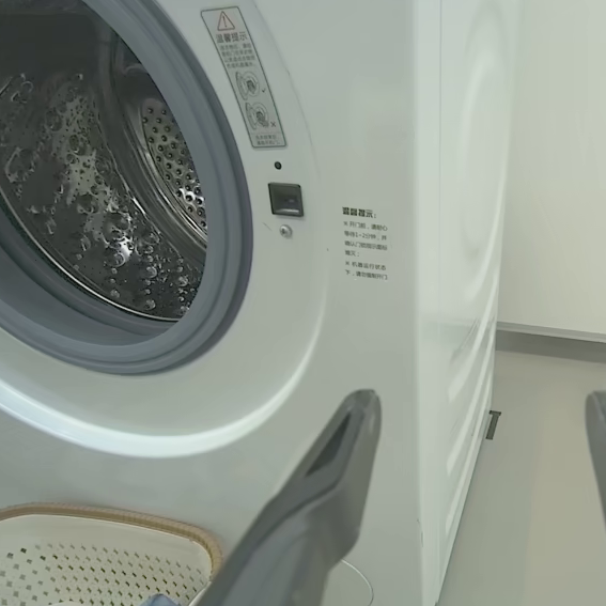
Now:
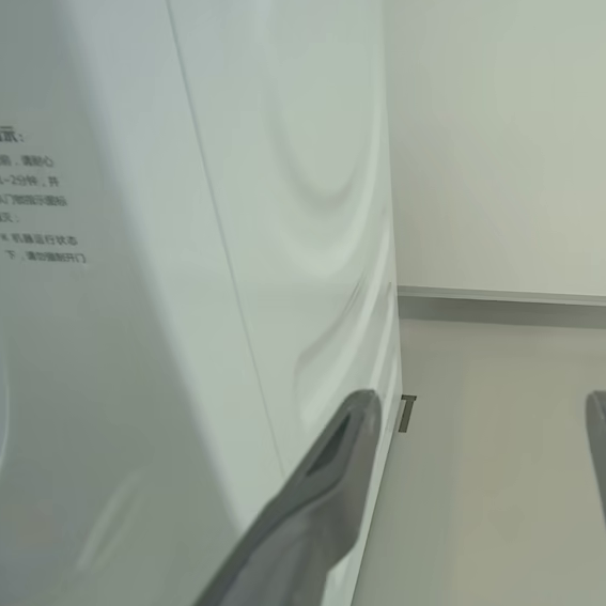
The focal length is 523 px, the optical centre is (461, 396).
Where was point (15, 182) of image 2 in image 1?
[364, 236]
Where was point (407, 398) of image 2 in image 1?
[494, 413]
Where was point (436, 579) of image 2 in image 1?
[516, 552]
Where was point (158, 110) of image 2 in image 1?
[432, 203]
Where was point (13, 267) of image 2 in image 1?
[344, 280]
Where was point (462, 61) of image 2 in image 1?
[566, 145]
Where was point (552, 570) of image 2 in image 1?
out of view
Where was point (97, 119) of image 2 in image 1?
[414, 209]
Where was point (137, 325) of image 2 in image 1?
[402, 316]
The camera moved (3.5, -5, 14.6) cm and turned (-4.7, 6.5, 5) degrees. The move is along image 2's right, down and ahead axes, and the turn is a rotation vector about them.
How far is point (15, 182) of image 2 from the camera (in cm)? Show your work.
Same point in image 1: (364, 236)
Lens distortion: too large to triangulate
Estimated depth ≈ 16.2 cm
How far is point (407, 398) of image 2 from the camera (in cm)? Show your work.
Same point in image 1: (494, 413)
Lens distortion: small
Without the rotation = (494, 413) rotated by (4.7, -6.5, -5) degrees = (434, 370)
Parallax in y = 370 - 398 = -28 px
Pixels from centre = 370 - 396 = -26 px
Depth = (focal length * move down - pixels from centre * move ahead) / parallax = (523 * (-5) - (-26) * 14.6) / (-28) = (-2615 - (-379.6)) / (-28) = -2235.4 / (-28) = 79.8 cm
